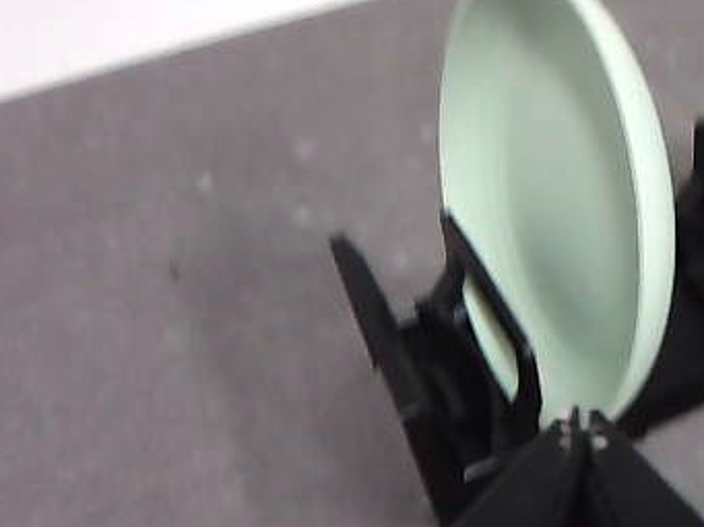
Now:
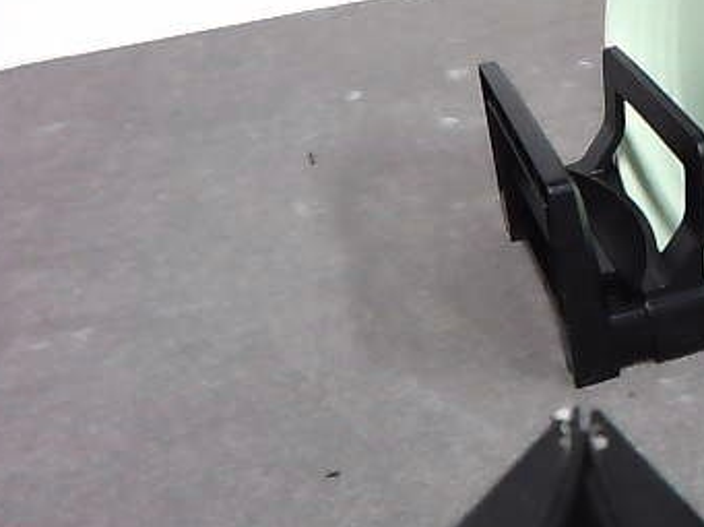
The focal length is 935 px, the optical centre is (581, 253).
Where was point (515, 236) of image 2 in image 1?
[378, 364]
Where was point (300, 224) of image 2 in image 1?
[176, 356]
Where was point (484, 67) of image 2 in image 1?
[334, 236]
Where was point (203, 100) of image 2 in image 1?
[52, 192]
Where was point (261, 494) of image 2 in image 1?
out of view
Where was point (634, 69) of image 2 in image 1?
[468, 242]
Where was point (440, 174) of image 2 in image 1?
[302, 286]
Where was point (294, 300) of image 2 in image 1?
[183, 452]
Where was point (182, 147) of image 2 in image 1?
[42, 259]
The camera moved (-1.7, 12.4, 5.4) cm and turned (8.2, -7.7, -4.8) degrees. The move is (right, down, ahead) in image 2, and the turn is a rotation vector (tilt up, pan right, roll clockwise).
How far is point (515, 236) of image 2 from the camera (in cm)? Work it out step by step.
In image 1: (378, 364)
Lens distortion: small
Without the rotation = (378, 364) rotated by (-8.2, 7.7, 4.8) degrees = (489, 487)
Shift in y = 487 - 236 = 251 px
Pixels from centre = 487 - 253 = 234 px
Depth = (focal length * move down - pixels from centre * move ahead) / shift = (935 * 12.4 - 234 * 5.4) / 251 = (11594 - 1263.6) / 251 = 10330.4 / 251 = 41.2 cm
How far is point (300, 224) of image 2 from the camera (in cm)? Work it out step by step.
In image 1: (176, 356)
Lens distortion: small
Without the rotation = (176, 356) rotated by (-8.2, 7.7, 4.8) degrees = (298, 457)
Shift in y = 457 - 224 = 233 px
Pixels from centre = 457 - 253 = 204 px
Depth = (focal length * move down - pixels from centre * move ahead) / shift = (935 * 12.4 - 204 * 5.4) / 233 = (11594 - 1101.6) / 233 = 10492.4 / 233 = 45.0 cm
